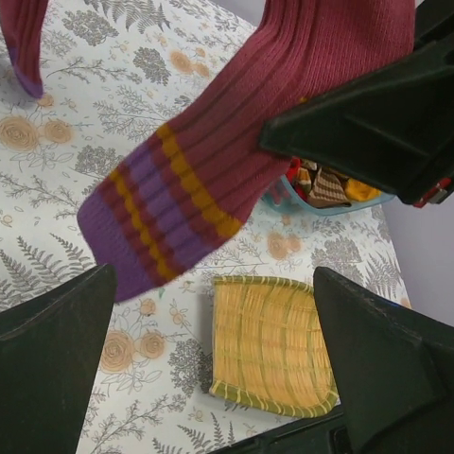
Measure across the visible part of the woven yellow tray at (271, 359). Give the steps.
Actual span: about 15.8 cm
Edge pixels: (273, 411), (278, 278)
Span in the image = sqrt((278 - 273)^2 + (411 - 278)^2) = 133 px
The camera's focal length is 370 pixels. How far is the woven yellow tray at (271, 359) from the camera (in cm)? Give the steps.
Distance from the camera = focal length * actual span / span in the image = 370 * 15.8 / 133 = 44.0 cm
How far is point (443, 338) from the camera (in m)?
0.07
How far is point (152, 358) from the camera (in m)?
0.38
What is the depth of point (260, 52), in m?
0.15
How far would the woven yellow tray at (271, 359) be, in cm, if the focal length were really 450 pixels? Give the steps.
Distance from the camera = focal length * actual span / span in the image = 450 * 15.8 / 133 = 53.5 cm
